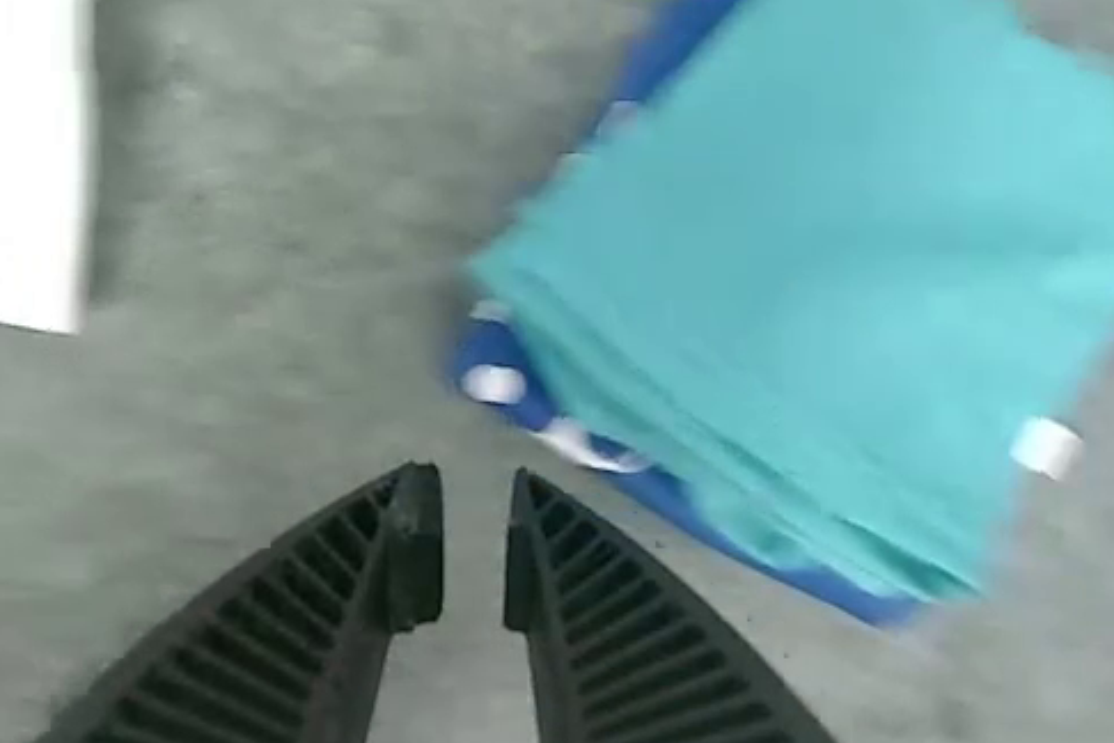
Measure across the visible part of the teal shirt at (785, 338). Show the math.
True size ≈ 16.2 cm
Endpoints: (660, 514), (1016, 17)
Size in the image = √((1016 − 660)² + (514 − 17)²) = 611 px
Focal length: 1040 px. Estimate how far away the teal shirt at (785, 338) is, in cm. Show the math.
Depth = focal length × true size / size in the image = 1040 × 16.2 / 611 = 27.6 cm
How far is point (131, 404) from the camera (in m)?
0.27
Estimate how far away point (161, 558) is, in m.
0.27
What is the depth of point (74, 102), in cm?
25.8
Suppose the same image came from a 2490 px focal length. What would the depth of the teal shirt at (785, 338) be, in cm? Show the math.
Depth = focal length × true size / size in the image = 2490 × 16.2 / 611 = 66.0 cm
